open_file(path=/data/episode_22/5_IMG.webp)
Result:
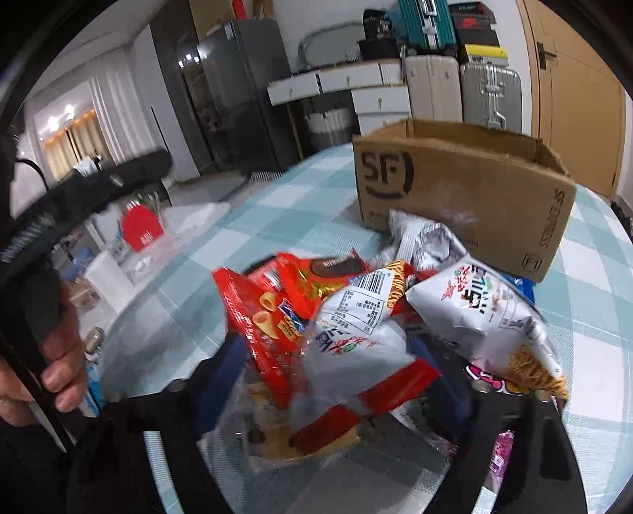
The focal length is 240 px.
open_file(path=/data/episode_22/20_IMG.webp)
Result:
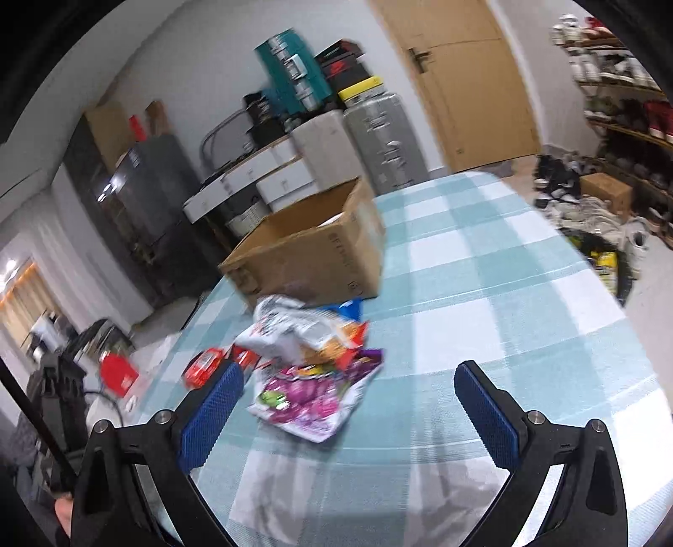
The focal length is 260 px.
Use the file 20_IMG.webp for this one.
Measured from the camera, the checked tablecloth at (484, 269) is 29.0 centimeters away.
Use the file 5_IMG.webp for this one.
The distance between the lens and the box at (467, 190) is 16.9 centimeters.
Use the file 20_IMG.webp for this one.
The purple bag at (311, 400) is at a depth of 20.3 centimeters.
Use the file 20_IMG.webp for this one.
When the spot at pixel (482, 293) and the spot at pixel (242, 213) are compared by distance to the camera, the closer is the spot at pixel (482, 293).
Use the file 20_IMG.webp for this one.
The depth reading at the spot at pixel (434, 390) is 21.1 centimeters.
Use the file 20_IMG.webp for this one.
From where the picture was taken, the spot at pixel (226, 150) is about 193.0 centimeters away.
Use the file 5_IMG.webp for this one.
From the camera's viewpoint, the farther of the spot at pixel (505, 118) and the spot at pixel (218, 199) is the spot at pixel (218, 199).
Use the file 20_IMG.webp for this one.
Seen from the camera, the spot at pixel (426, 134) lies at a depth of 190.6 centimeters.
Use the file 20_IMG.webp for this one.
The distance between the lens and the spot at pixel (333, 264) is 31.4 centimeters.
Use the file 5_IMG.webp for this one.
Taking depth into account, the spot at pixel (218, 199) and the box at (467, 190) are 225.4 centimeters apart.
